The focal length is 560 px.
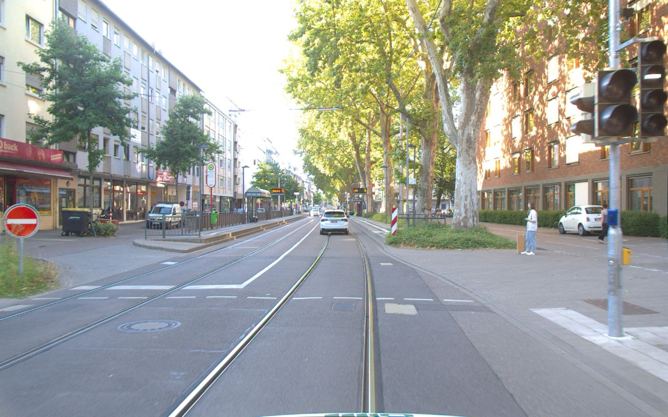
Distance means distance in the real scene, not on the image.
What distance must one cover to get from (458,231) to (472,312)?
1301cm

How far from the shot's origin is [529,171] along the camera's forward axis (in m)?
46.4

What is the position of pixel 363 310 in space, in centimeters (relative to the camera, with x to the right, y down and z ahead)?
(37, 152, 849)

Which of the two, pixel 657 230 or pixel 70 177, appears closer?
pixel 657 230

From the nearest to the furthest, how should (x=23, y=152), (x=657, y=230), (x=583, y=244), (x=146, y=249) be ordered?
(x=146, y=249) < (x=583, y=244) < (x=657, y=230) < (x=23, y=152)

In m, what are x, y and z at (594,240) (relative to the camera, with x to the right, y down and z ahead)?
(10.95, 1.46, 24.11)

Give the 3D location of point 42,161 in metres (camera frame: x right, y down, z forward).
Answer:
(-16.25, -2.27, 30.80)

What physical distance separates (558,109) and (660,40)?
1439 inches

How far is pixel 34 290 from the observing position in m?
10.6

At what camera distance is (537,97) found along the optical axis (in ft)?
146

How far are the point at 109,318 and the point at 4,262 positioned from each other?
16.4 ft

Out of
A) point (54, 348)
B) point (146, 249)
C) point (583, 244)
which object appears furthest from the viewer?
point (583, 244)

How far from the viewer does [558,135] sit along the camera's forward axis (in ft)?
133

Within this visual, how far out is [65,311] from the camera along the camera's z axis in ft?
27.7

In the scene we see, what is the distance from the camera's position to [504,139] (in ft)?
174

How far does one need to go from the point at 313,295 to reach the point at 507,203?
148 feet

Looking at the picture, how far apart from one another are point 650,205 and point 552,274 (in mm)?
19832

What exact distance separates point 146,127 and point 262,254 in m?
35.6

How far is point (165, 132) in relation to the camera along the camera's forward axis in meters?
45.7

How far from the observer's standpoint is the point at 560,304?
30.1ft

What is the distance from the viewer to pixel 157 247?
19.7 m

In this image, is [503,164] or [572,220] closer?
[572,220]
